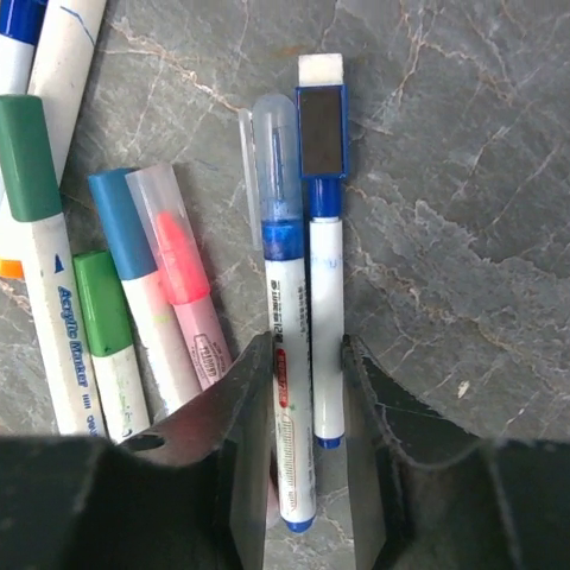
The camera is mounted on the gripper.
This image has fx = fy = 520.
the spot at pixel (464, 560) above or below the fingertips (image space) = below
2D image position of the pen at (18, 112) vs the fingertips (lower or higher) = higher
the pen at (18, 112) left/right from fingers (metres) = 0.070 to the left
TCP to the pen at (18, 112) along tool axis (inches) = 1.2
